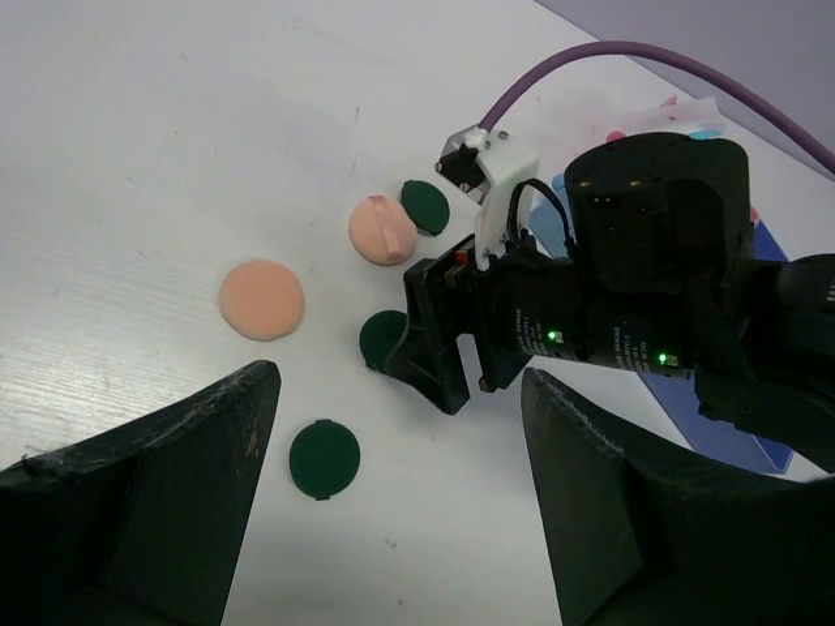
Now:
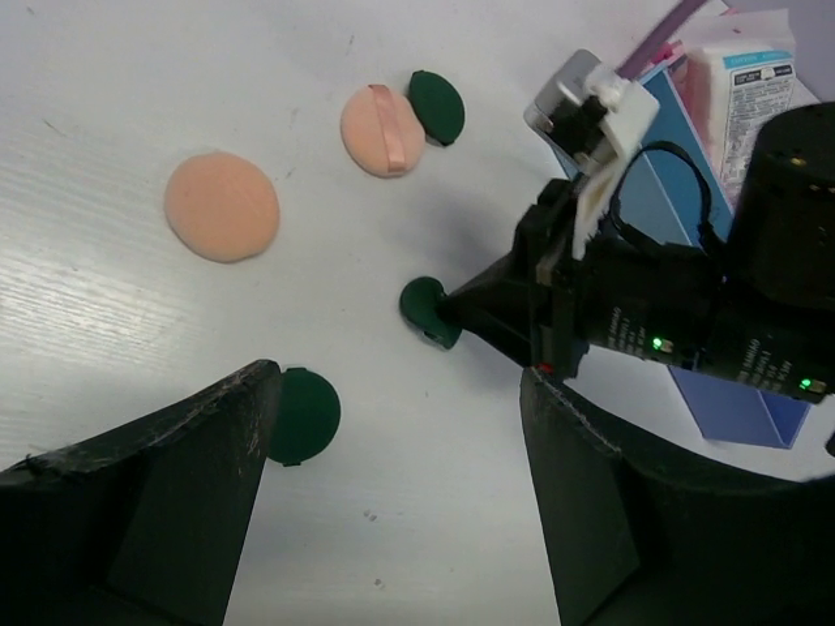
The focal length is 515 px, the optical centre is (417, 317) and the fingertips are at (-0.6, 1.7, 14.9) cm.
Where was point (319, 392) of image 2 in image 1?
[342, 439]
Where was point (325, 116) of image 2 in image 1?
[336, 224]
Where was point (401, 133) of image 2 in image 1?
[396, 230]
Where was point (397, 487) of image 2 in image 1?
[412, 518]
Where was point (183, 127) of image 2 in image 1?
[231, 244]
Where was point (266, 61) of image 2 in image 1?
[290, 190]
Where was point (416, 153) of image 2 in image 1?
[410, 243]
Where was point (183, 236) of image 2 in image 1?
[233, 323]
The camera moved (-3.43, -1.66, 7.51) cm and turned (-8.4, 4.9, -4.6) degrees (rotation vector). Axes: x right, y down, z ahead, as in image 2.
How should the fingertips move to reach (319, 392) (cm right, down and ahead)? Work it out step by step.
Same point in image 1: (342, 439)
Lens distortion: small
Corrected for the turn = (342, 439) rotated by (8.4, -4.9, 4.6) degrees = (292, 355)
Parallax in y = 355 - 392 = -37 px
Pixels from centre = 355 - 317 = 38 px
Depth = (focal length · move down - pixels from centre · move ahead) / parallax = (515 · (-1.66) - 38 · 7.51) / (-37) = (-854.9 - 285.38) / (-37) = -1140.28 / (-37) = 30.8 cm
Right of the camera = (x - centre x) · depth / focal length = (319 - 417) · 30.8 / 515 = -5.9 cm
Down from the camera = (y - centre y) · depth / focal length = (392 - 317) · 30.8 / 515 = 4.5 cm
From the fingertips = (right, down, depth) - fingertips = (-5.9, 4.5, 30.8) - (-0.6, 1.7, 14.9) = (-5.3, 2.8, 15.9) cm
If I closed now, would that point be between the fingertips? no
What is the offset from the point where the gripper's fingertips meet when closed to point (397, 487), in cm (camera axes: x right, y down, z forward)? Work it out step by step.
Same point in image 1: (412, 518)
Lens distortion: small
Corrected for the turn = (412, 518) rotated by (8.4, -4.9, 4.6) degrees = (356, 433)
Parallax in y = 433 - 487 = -54 px
Pixels from centre = 433 - 317 = 116 px
Depth = (focal length · move down - pixels from centre · move ahead) / parallax = (515 · (-1.66) - 116 · 7.51) / (-54) = (-854.9 - 871.16) / (-54) = -1726.06 / (-54) = 32.0 cm
Right of the camera = (x - centre x) · depth / focal length = (397 - 417) · 32.0 / 515 = -1.2 cm
Down from the camera = (y - centre y) · depth / focal length = (487 - 317) · 32.0 / 515 = 10.6 cm
From the fingertips = (right, down, depth) - fingertips = (-1.2, 10.6, 32.0) - (-0.6, 1.7, 14.9) = (-0.6, 8.9, 17.1) cm
If I closed now, would that point be between the fingertips? no
